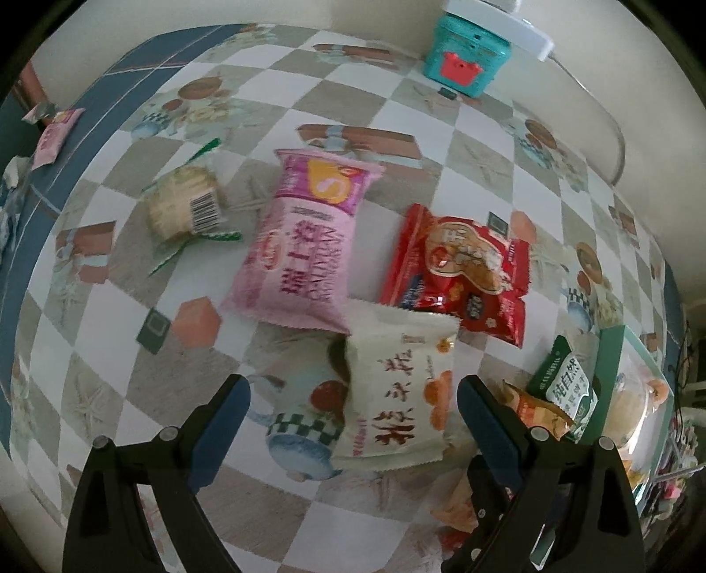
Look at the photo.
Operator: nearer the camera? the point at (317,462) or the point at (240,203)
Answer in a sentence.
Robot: Depth-wise, of the point at (317,462) and the point at (240,203), the nearer is the point at (317,462).
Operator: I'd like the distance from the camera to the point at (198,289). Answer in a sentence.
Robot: From the lens, the point at (198,289) is about 14.0 centimetres away.
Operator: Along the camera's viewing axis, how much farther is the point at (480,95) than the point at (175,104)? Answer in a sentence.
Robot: The extra depth of the point at (480,95) over the point at (175,104) is 5.8 centimetres.
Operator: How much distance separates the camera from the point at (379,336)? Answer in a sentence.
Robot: Looking through the camera, the point at (379,336) is about 13.4 centimetres away.
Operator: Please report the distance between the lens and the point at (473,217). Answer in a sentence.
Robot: From where the picture was taken, the point at (473,217) is about 17.6 centimetres away.
